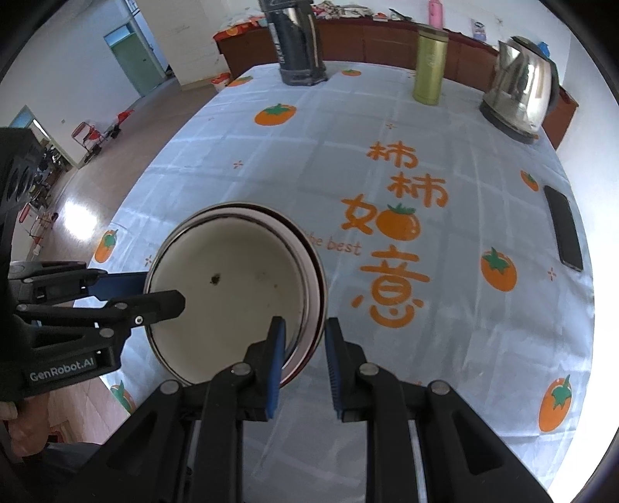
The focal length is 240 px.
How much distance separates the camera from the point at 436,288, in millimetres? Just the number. 233
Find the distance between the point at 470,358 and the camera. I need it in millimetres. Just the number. 194
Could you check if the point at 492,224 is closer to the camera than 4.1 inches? No
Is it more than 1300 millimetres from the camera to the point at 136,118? Yes
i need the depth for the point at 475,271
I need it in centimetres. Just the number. 22.9
